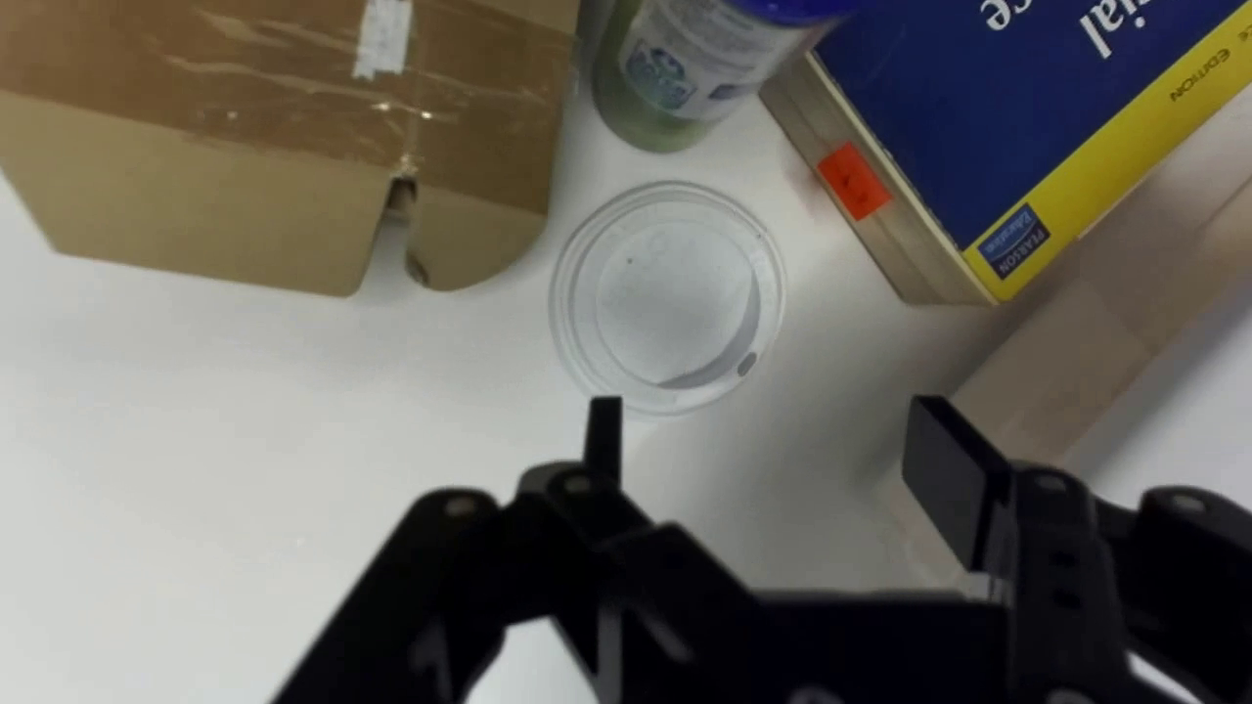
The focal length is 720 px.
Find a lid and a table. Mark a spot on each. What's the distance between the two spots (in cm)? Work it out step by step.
Lid: at (674, 292), depth ≈ 27.9 cm
Table: at (245, 419), depth ≈ 25.7 cm
Offset in the image plane ≈ 16.2 cm
Depth offset = 27.9 − 25.7 = 2.2 cm
Total distance = √(offset in the image plane² + depth offset²) = √(16.2² + 2.2²) = 16.3 cm
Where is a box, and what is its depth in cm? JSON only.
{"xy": [469, 127], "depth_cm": 20.8}
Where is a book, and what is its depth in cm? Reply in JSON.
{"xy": [1027, 117], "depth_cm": 25.5}
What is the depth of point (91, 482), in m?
0.251
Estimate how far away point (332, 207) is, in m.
0.205
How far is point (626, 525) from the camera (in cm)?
11.0
